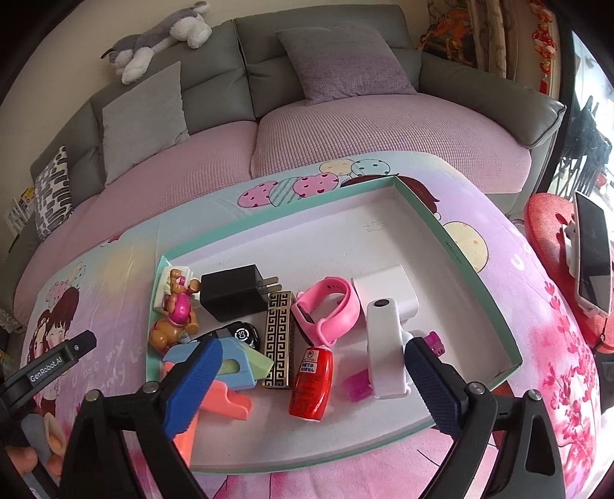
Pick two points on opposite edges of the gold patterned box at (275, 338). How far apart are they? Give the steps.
Real size ≈ 2.2 cm
Endpoints: (264, 338), (292, 339)
Apparent size = √((292 − 264)² + (339 − 338)²) = 28 px
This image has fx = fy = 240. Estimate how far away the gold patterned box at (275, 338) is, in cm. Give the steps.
Depth = focal length × real size ÷ apparent size = 240 × 2.2 ÷ 28 = 18.9 cm
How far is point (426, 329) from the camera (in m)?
0.169
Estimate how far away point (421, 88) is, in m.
0.688
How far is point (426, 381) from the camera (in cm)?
8.1
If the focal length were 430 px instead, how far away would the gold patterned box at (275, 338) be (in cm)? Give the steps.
Depth = focal length × real size ÷ apparent size = 430 × 2.2 ÷ 28 = 33.8 cm
